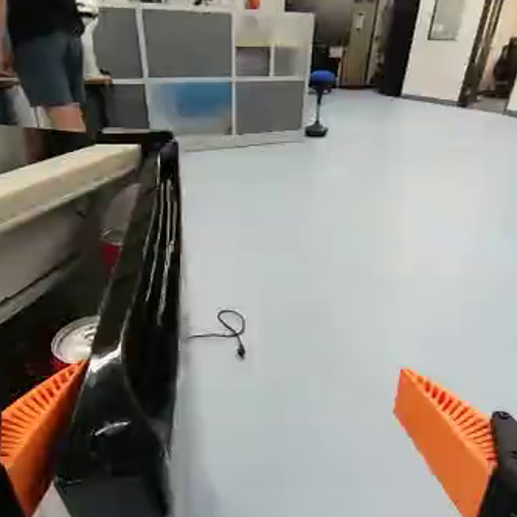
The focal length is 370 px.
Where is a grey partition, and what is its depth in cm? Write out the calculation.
Location: (193, 67)
Endpoints: (145, 43), (232, 43)
Span in the image = 232 − 145 = 87 px
Real span ≈ 79.2 cm
Distance = focal length × real span ÷ span in the image = 370 × 79.2 ÷ 87 = 336.8 cm
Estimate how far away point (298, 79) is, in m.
3.883
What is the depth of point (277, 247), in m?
1.984
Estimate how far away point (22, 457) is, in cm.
11.7
